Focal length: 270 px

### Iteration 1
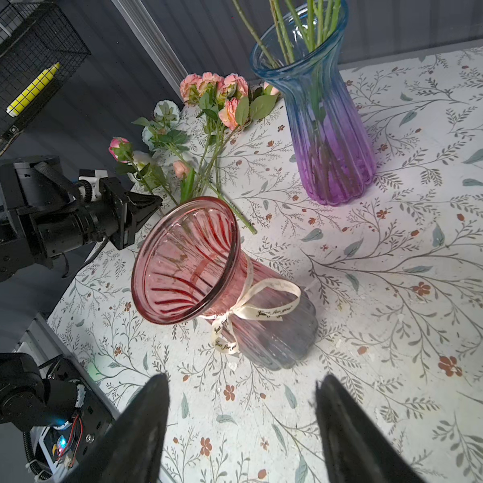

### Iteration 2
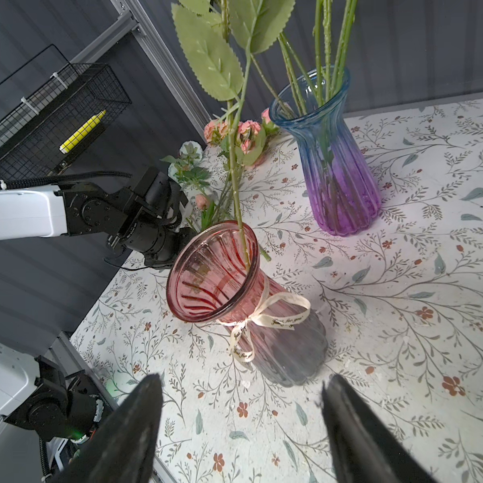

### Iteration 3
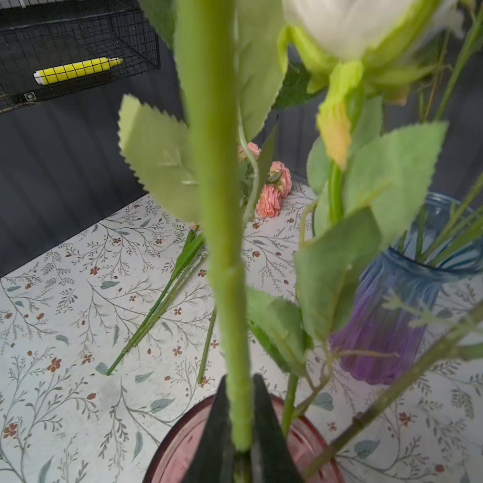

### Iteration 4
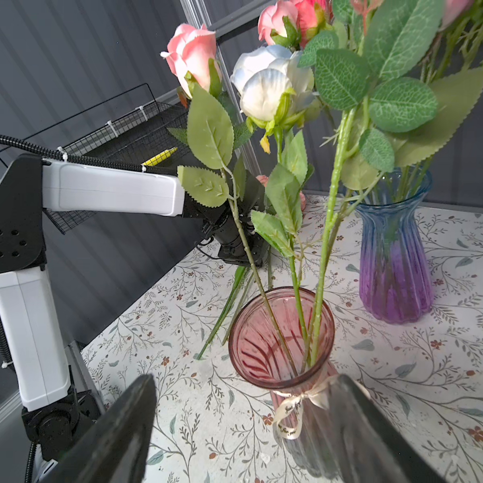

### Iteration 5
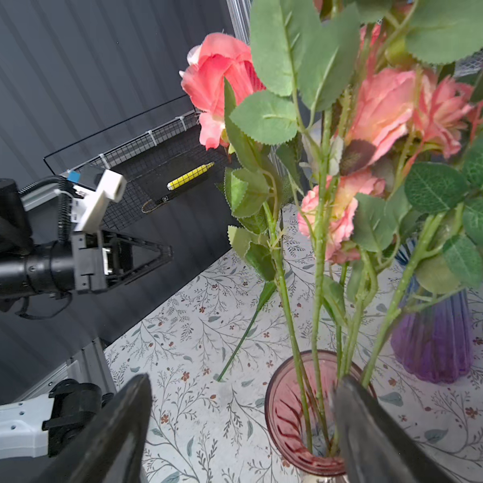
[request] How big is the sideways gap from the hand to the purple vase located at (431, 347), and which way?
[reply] right: 0.261 meters
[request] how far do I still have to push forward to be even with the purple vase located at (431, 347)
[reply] 0.201 meters
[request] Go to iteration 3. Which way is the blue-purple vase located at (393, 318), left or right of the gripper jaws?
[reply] right
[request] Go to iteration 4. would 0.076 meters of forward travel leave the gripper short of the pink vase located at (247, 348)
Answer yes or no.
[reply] yes
